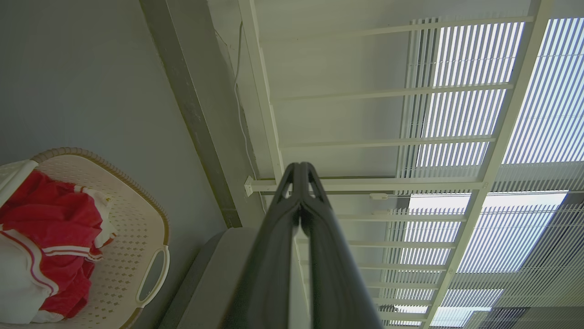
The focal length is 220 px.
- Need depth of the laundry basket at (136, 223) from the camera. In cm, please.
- roughly 44.0 centimeters
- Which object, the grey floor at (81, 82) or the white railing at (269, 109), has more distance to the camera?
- the white railing
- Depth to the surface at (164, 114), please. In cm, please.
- roughly 63.8 centimeters
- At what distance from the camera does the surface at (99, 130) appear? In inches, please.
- roughly 17.9 inches
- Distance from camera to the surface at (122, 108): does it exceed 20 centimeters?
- yes
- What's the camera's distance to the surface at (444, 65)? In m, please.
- roughly 0.756 meters
